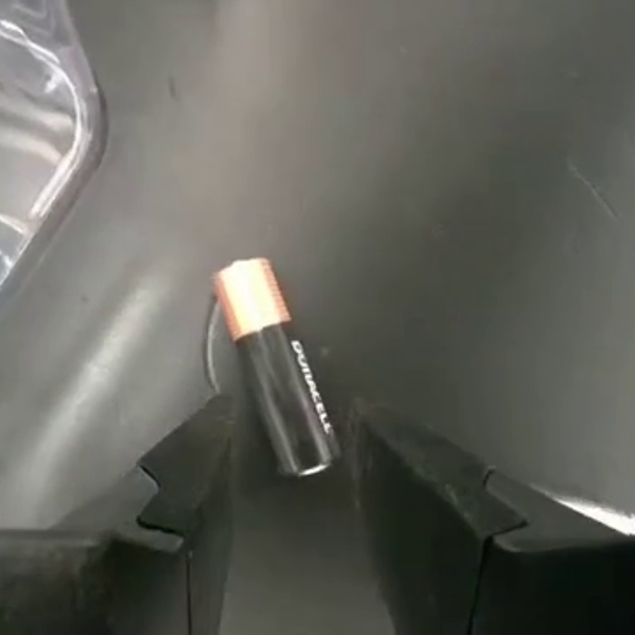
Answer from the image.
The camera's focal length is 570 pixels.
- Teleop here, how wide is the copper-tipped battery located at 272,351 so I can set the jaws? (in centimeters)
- 1.4 centimeters
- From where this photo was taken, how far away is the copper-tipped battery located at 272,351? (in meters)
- 0.130 meters
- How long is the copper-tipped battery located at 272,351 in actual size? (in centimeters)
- 5.1 centimeters
